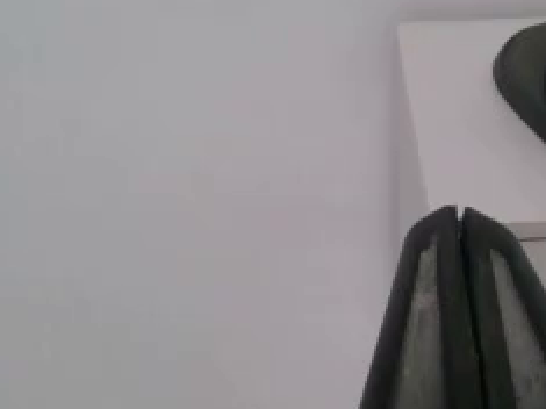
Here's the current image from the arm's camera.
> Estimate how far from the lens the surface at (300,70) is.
445 mm.
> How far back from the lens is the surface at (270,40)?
438 mm.
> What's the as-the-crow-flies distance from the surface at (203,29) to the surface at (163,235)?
139 mm.
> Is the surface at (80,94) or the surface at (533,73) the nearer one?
The surface at (533,73).
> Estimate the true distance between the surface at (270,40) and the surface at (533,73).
175 mm.
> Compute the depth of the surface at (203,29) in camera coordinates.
438 mm.
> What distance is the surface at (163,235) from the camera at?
506 mm.
